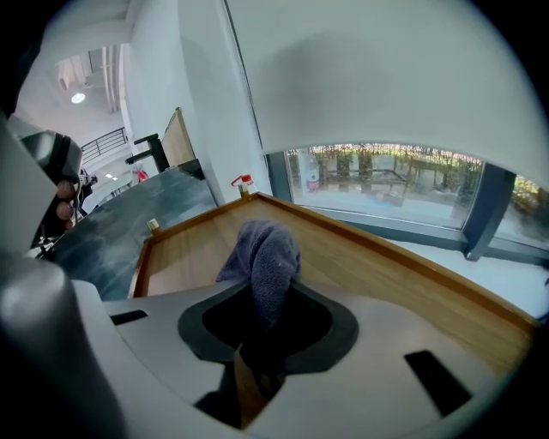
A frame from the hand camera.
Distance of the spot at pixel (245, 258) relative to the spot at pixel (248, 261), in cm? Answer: 0.4 cm.
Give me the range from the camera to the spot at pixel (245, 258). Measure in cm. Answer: 10.4 cm.
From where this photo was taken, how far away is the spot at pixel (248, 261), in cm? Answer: 10.1 cm.
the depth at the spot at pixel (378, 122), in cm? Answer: 22.6 cm.
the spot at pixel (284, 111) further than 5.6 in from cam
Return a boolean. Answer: True
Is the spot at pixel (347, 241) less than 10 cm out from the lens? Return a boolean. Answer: False
